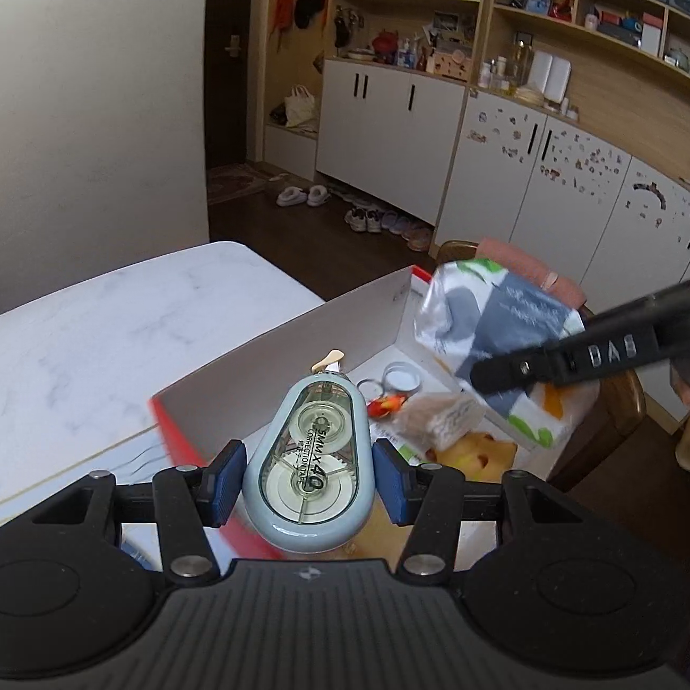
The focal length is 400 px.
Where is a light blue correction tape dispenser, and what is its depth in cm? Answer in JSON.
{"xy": [308, 487], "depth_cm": 13.2}
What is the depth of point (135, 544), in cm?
26.6
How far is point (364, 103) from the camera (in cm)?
189.8
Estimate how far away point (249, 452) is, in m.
0.34
